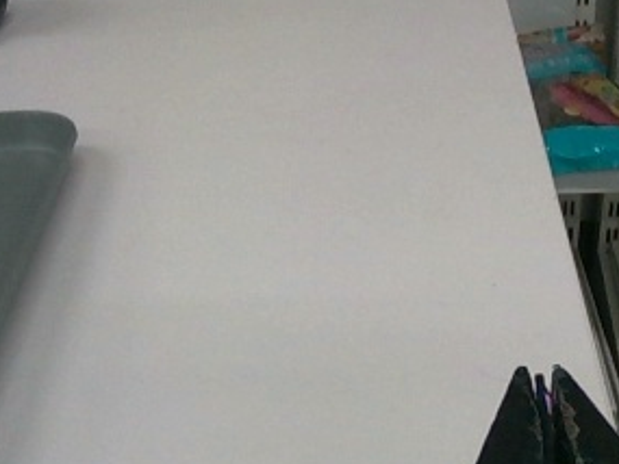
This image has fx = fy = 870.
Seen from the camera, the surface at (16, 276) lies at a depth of 352 millimeters.
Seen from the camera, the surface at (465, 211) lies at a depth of 387 millimeters.
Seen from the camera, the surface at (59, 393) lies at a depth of 308 millimeters.
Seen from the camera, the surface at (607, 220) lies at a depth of 1328 millimeters.
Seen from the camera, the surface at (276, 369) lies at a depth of 308 millimeters.
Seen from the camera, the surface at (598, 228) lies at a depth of 1342 millimeters.
